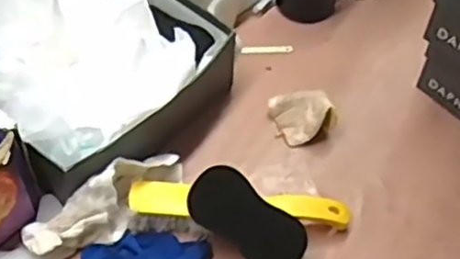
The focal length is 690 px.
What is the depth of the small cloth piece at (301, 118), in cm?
79.1
